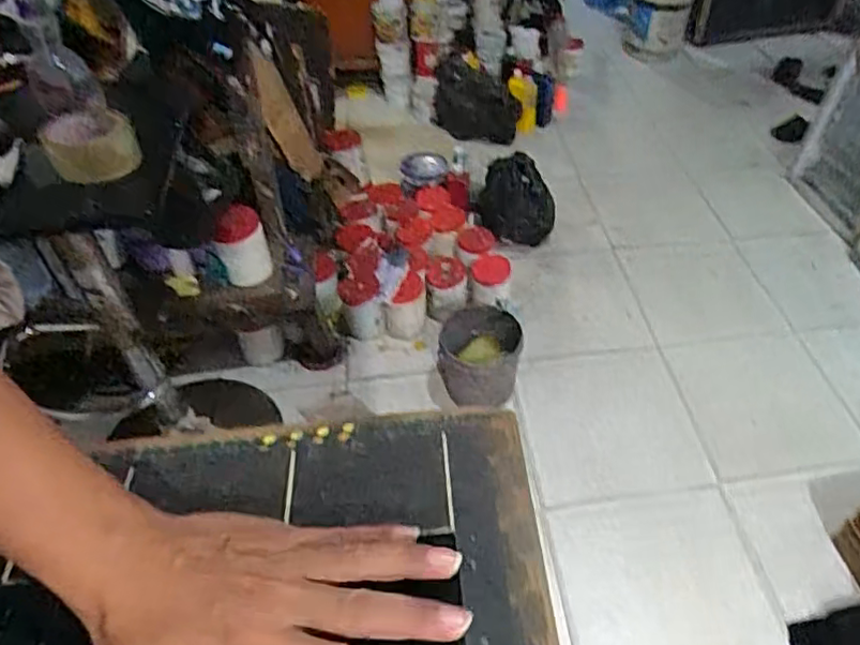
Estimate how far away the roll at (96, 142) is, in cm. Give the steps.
Opposite edges: (40, 145), (139, 146)
True size ≈ 12.6 cm
Size in the image = √((139 - 40)² + (146 - 145)²) = 99 px
Focal length ≈ 630 px
Depth = focal length · true size / size in the image = 630 · 12.6 / 99 = 80.2 cm
